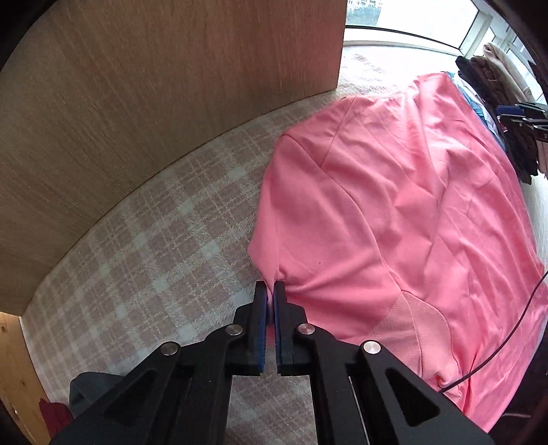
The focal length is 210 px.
Would you say the spot at pixel [362, 125] lies more than 9 in from where the camera is? Return a boolean. -> false
the depth at the spot at pixel [425, 258] in inches? -> 5.3
I'd like the distance from the camera to the spot at pixel [415, 227]. [inches] -> 5.5
How far does the camera sit from the spot at pixel [400, 219] in inches? -> 5.5
